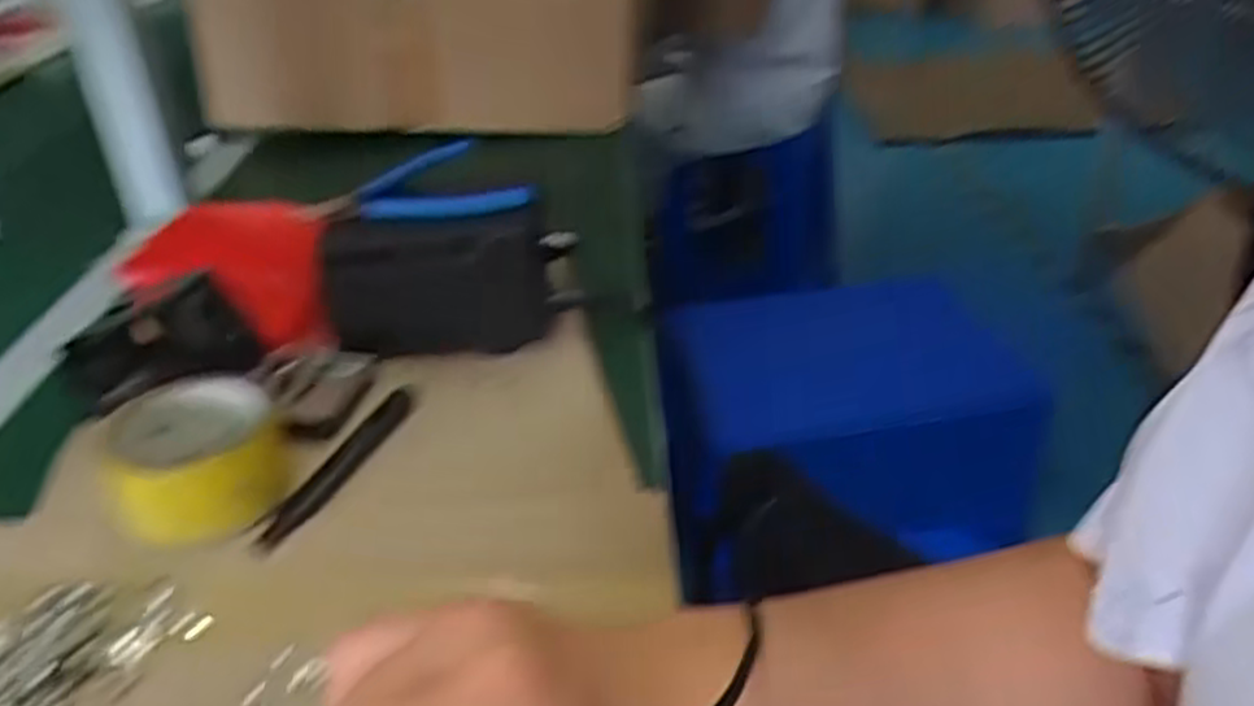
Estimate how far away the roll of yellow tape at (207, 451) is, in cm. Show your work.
Edge pixels: (101, 460), (291, 460)
Physical size ≈ 10.0 cm
Apparent size = 291 - 101 = 190 px
Focal length ≈ 910 px
Depth = focal length × physical size / apparent size = 910 × 10.0 / 190 = 47.9 cm
